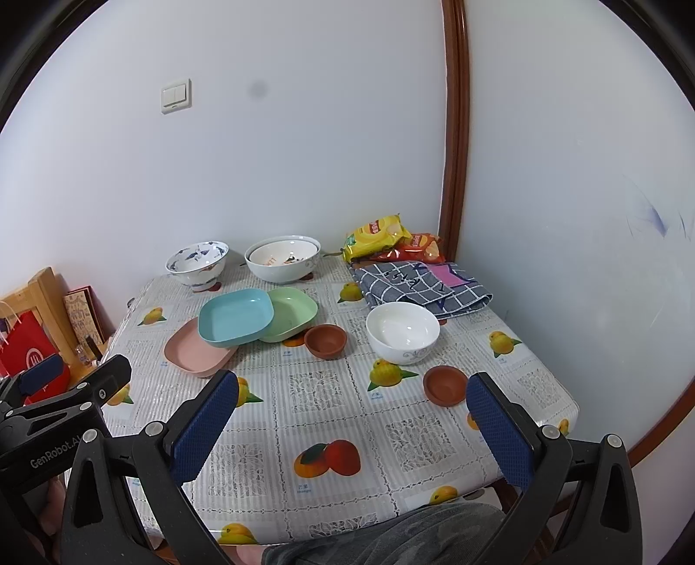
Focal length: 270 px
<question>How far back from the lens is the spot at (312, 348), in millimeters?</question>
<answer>It's about 435 mm away.</answer>
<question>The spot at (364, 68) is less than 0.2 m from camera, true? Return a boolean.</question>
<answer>false</answer>
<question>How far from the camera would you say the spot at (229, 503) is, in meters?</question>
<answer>Estimated at 0.220 m.</answer>
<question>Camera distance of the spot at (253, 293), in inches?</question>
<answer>Roughly 19.5 in from the viewpoint.</answer>
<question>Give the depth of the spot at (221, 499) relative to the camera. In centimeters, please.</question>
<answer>22.3 cm from the camera.</answer>
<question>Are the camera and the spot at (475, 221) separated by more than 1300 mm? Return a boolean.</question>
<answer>false</answer>
